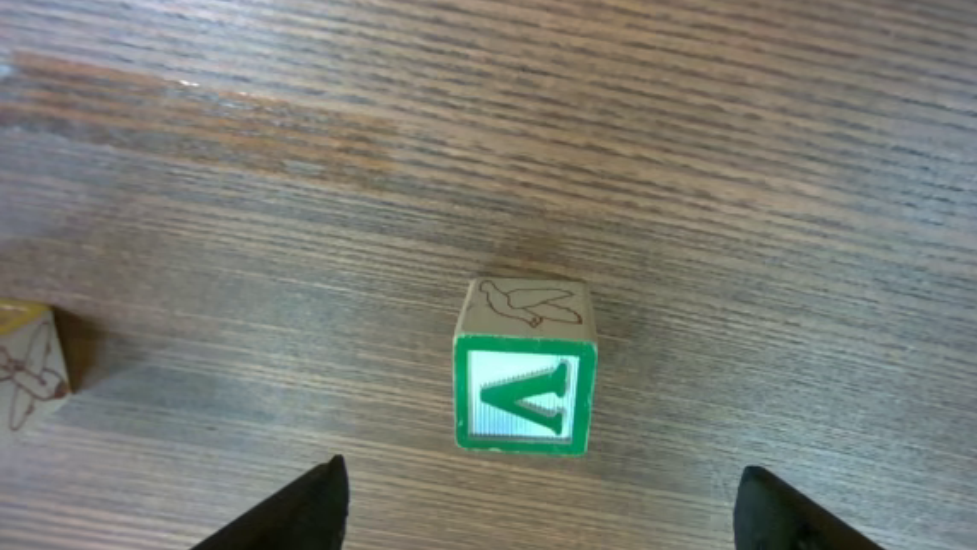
What's the depth to the cut-off pale cube? Answer: 140 millimeters.
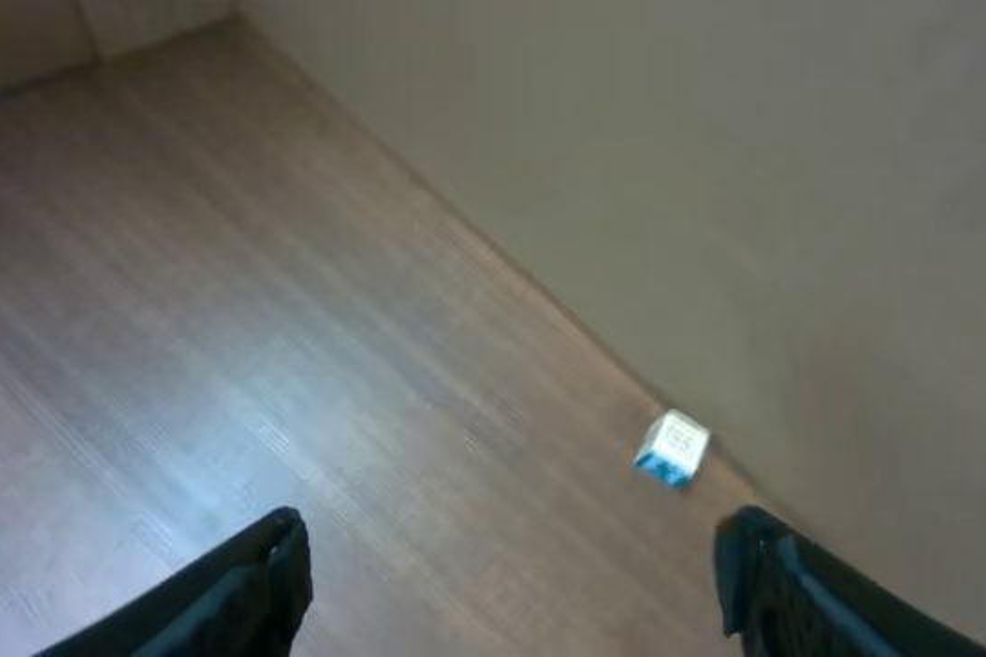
What's the depth to the blue-faced letter cube? Answer: 367 millimeters.
